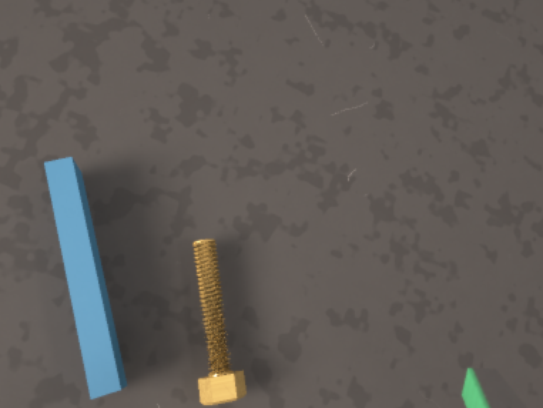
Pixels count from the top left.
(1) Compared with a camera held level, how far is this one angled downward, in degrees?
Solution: 73
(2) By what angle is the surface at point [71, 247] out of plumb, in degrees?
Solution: 90
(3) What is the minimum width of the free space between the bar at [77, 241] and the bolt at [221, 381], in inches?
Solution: 0.9
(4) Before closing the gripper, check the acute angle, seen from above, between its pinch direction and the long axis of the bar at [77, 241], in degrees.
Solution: 71
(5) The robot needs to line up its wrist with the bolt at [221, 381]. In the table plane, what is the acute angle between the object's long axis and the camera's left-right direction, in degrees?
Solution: 81
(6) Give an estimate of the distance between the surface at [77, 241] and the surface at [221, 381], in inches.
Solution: 2.4
